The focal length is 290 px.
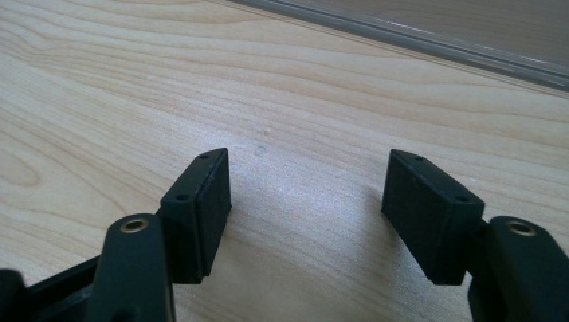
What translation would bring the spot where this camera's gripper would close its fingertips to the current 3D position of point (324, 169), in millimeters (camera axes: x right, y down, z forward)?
(7, -3, 6)

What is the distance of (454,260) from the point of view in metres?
0.070

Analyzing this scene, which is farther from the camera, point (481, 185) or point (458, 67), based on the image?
point (458, 67)

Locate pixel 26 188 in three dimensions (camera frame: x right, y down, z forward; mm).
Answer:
(-101, 11, 114)

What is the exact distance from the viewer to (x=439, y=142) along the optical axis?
0.409 feet

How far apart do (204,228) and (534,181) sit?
12.9 centimetres

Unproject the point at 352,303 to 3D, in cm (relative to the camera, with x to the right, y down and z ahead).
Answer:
(2.2, 4.7, 9.5)

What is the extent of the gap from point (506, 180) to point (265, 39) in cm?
12.9

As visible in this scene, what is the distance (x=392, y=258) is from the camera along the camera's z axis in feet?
0.334

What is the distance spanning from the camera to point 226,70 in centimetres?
14.4

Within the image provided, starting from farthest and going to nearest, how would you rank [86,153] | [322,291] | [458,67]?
1. [458,67]
2. [86,153]
3. [322,291]

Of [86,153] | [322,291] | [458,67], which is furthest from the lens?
[458,67]

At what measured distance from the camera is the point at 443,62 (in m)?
0.147

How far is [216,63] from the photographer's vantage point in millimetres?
146

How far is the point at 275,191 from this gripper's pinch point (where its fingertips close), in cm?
1.3

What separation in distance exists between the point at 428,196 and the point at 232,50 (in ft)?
0.394

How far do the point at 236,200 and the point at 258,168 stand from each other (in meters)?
0.016

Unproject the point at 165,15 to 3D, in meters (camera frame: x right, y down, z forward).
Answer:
(-0.067, -0.082, 0.164)

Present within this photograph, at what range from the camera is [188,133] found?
0.415 feet

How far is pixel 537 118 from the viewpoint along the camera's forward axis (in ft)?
0.430

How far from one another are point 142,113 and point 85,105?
28mm

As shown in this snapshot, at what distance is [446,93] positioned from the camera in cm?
13.8

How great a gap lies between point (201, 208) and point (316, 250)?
51mm

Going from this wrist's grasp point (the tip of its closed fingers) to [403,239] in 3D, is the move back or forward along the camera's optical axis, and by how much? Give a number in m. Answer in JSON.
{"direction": "back", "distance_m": 0.028}

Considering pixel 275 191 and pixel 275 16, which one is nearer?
pixel 275 191

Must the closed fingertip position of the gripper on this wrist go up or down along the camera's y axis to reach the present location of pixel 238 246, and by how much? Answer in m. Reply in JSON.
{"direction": "down", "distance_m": 0.024}

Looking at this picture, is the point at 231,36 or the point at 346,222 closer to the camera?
the point at 346,222
